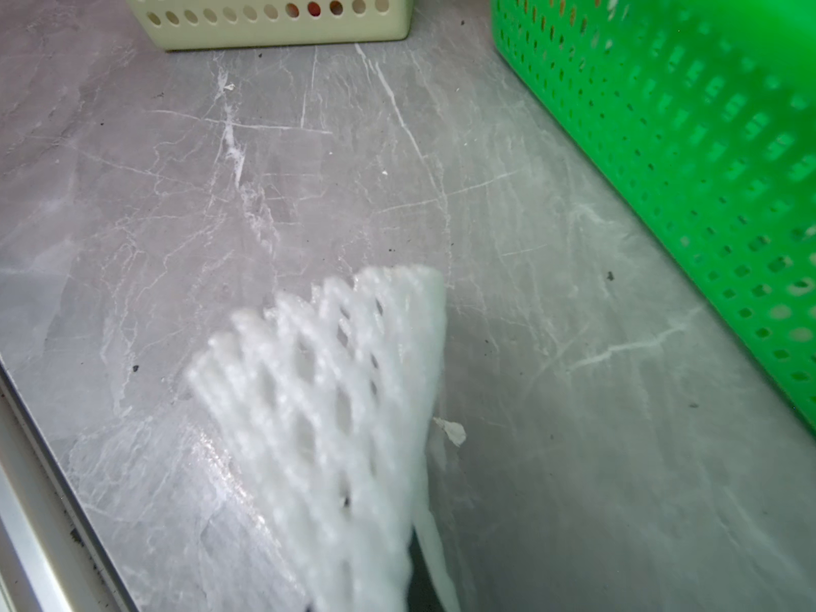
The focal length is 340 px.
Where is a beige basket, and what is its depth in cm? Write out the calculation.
Pixel: (184, 24)
Edges: (141, 24), (409, 24)
Size in pixels = 409 − 141 = 268 px
True size ≈ 18.8 cm
Depth = focal length × true size / size in pixels = 340 × 18.8 / 268 = 23.9 cm
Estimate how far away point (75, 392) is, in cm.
16.5
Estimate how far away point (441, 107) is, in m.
0.20
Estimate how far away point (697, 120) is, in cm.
10.3
